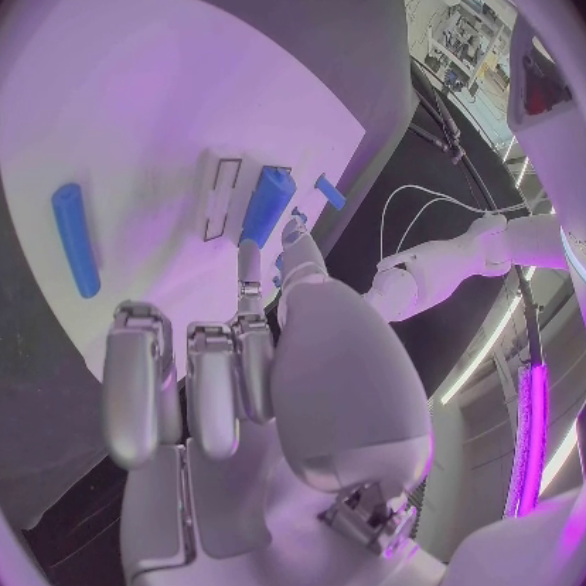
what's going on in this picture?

a silvery robot hand is reaching over a pale surface with some blue pieces on it, with a white robot arm off to the side.

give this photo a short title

robot hand reaching for blue pieces

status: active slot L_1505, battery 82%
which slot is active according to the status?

L_1505

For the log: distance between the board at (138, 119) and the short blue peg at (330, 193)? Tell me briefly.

Best guess: 21.6 cm.

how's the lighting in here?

there's a strong purple tint over much of the scene, with bright light strips on the right.

